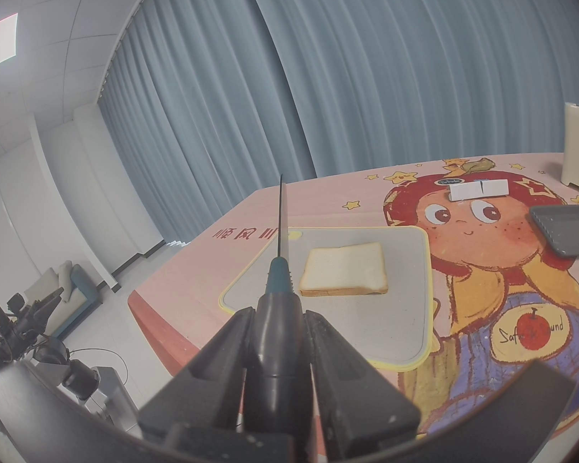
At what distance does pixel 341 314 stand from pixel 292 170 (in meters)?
1.09

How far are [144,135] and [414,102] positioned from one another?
251.1cm

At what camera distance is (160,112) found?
1327mm

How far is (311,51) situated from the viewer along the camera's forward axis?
27.70 inches

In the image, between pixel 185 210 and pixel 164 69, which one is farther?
pixel 185 210

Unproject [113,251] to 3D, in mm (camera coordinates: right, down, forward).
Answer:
(-2995, 401, 2399)

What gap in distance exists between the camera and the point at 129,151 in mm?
1937

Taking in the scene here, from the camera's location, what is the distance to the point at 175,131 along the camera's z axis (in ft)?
4.55

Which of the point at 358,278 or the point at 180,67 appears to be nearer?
the point at 358,278

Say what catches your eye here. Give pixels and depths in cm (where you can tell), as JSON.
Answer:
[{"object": "black knife", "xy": [282, 222]}, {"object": "yellow-rimmed cutting board", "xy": [381, 322], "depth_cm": 15.5}, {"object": "grey plate", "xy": [571, 229]}]

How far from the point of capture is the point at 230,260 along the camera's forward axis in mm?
342

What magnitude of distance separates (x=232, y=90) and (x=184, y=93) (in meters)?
0.51

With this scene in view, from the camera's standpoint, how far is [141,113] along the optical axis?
56.39 inches

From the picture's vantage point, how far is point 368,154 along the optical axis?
3.140ft

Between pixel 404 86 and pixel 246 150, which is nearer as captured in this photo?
pixel 404 86

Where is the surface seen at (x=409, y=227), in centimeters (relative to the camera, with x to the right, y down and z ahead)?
(17.6, -0.4, 24.7)

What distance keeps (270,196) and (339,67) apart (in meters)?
0.81

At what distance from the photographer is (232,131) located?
3.962 ft
